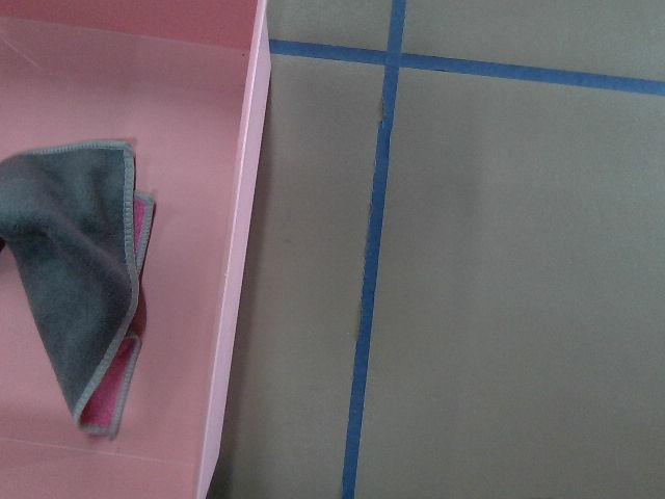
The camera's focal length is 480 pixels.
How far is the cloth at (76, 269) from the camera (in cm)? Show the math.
Physical size ≈ 19.5 cm
Endpoints: (76, 143), (76, 423)
Apparent size = 423 - 143 = 280 px
Depth = focal length * physical size / apparent size = 480 * 19.5 / 280 = 33.4 cm
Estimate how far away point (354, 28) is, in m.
0.35
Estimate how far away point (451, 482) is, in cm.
35.8
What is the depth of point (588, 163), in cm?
35.5
